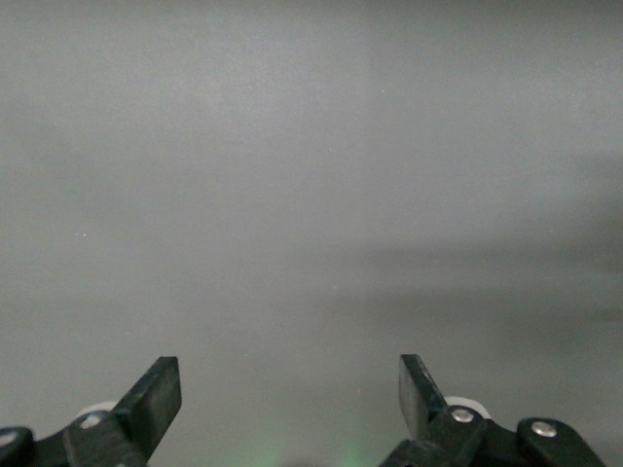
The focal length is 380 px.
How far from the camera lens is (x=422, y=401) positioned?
11.6cm

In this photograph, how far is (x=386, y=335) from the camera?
23.27 inches

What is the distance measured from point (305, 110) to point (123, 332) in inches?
17.69

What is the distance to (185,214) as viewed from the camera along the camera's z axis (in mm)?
560

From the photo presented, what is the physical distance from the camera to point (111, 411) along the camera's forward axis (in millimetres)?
114

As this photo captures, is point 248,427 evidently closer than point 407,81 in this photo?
No

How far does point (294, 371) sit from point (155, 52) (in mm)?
515

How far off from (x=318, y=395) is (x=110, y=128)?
518 millimetres

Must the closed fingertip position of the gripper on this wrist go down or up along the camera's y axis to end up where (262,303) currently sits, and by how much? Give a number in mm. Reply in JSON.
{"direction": "down", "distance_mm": 39}

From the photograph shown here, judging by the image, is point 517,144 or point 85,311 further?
point 85,311

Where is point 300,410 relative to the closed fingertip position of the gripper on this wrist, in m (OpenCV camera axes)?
(-0.013, 0.224, 0.459)

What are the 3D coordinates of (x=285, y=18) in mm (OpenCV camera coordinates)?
(-38, -292, 500)

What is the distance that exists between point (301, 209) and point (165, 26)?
308 millimetres

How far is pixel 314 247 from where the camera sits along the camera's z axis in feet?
1.852

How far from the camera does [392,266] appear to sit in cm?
56.8

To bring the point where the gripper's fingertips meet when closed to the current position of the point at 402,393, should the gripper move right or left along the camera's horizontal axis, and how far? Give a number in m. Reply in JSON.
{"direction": "right", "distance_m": 0.044}

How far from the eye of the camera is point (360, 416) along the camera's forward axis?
623 mm

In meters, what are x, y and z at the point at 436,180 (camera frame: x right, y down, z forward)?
(0.175, -0.082, 0.539)

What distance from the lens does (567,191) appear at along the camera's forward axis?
1.761 ft

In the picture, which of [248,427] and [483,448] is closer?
[483,448]

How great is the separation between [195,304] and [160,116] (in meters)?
0.284

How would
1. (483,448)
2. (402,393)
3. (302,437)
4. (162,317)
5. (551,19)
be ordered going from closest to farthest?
(483,448), (402,393), (551,19), (162,317), (302,437)

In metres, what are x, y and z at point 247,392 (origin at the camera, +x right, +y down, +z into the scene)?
(-0.110, 0.255, 0.620)

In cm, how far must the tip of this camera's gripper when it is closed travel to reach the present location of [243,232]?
41.6

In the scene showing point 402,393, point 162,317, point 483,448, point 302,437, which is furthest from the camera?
point 302,437

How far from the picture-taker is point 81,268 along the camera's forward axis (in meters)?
0.582

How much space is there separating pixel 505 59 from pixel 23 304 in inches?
31.72
